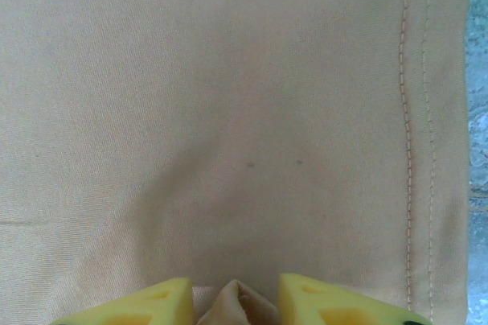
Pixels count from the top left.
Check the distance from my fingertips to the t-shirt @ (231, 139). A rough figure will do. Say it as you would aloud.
Four centimetres.
